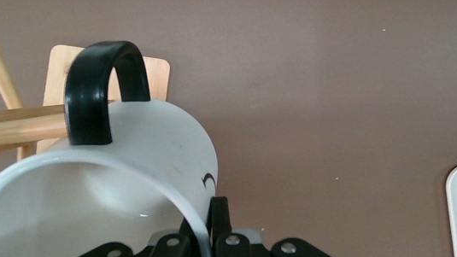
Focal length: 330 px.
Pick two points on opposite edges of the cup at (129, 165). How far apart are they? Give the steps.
Physical span ≈ 8.9 cm
Edge pixels: (9, 167), (216, 164)
Span in the image = √((216 - 9)² + (167 - 164)²) = 207 px
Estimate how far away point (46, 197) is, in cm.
15.5
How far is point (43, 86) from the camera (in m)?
0.447
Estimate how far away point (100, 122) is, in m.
0.117
